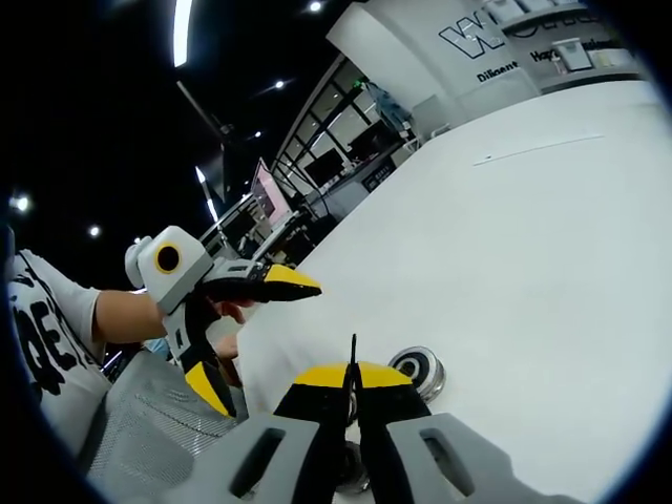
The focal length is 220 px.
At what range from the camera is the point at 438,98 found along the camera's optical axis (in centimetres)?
162.3

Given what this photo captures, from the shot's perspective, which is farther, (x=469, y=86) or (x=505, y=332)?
(x=469, y=86)

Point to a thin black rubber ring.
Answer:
[352,352]

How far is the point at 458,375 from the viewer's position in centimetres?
12.1

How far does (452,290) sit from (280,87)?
3.881 m

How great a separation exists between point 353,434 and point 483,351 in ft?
0.373

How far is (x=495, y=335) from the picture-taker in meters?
0.123

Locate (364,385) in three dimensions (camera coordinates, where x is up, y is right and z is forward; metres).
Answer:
(-0.052, 0.008, 0.079)

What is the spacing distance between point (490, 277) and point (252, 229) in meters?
3.479

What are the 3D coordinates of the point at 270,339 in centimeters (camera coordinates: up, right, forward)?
(-15.0, -13.7, 37.3)

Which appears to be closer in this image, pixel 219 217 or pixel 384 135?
pixel 384 135

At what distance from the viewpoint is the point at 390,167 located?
2.095 meters

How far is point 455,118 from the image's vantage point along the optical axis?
1663 millimetres

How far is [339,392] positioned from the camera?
0.073 meters

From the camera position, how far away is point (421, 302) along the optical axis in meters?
0.204

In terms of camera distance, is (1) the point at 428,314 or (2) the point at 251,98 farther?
(2) the point at 251,98

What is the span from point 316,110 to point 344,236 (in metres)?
3.991

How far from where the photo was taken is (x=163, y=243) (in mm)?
154
